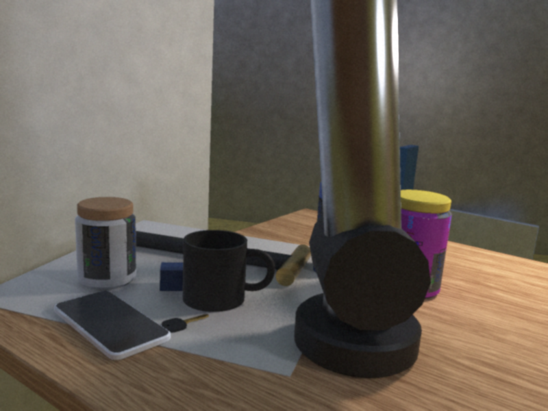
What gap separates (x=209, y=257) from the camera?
1.938ft

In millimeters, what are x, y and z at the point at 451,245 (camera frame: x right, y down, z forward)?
(324, 73, 923)

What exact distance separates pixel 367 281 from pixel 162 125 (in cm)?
78.1

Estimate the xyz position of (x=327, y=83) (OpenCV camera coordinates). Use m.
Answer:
(0.048, -0.112, 0.460)

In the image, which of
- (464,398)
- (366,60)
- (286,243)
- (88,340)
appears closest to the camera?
(366,60)

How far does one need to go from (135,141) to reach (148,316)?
57.9 cm

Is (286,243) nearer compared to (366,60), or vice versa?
(366,60)

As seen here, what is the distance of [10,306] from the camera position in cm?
59.1

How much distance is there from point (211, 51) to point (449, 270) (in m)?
0.761

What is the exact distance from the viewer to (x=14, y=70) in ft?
2.763

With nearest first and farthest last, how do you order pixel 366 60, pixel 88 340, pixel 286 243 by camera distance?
pixel 366 60
pixel 88 340
pixel 286 243

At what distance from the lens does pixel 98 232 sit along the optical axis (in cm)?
62.4

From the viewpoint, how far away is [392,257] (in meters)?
0.470

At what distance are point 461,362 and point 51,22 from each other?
2.743 feet

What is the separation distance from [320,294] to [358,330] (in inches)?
3.65

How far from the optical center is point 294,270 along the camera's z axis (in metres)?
0.698

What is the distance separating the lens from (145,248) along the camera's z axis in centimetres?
80.7

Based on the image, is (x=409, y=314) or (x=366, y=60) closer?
(x=366, y=60)

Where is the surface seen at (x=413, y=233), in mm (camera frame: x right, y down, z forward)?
(181, 37, 656)

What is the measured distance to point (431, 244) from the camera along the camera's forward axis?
657 mm

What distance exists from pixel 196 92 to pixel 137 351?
2.647 feet

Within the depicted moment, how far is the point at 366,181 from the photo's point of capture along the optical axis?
468 mm
